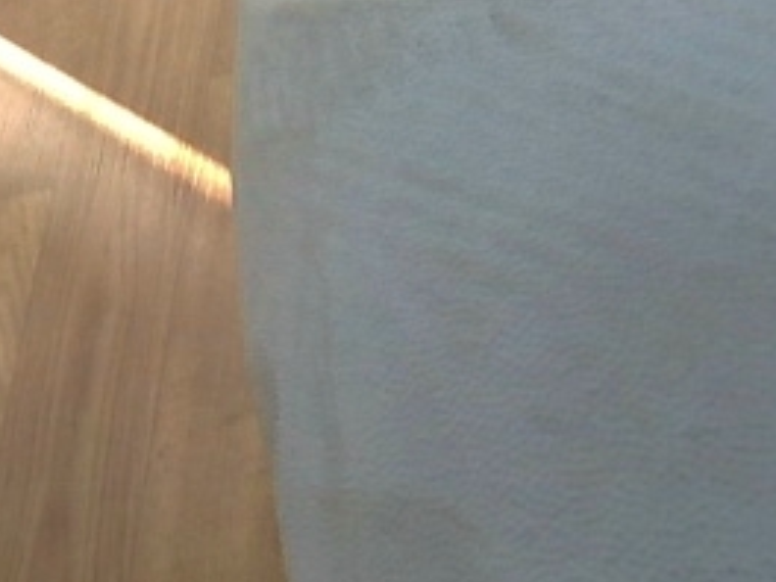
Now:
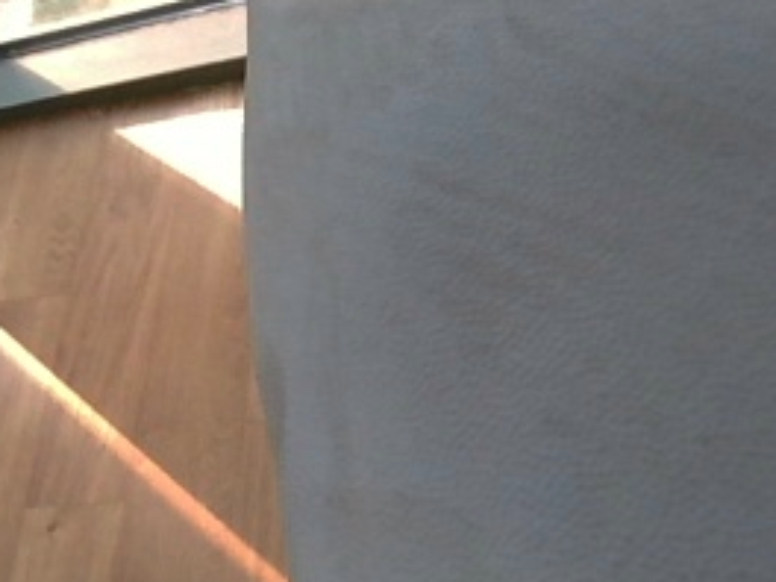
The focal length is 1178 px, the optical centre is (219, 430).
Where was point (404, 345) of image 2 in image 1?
moved
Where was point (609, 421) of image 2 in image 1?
moved
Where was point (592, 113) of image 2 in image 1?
moved
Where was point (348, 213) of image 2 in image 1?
moved
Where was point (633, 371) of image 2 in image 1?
moved
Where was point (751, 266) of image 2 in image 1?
moved
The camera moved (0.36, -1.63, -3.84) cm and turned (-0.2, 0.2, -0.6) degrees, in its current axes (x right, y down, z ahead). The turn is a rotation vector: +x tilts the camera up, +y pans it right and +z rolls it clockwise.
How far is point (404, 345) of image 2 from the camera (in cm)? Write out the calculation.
In image 1: it moved, so can't triangulate
Depth ≈ 7.2 cm
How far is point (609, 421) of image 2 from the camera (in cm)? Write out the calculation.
In image 1: it moved, so can't triangulate
Depth ≈ 6.8 cm
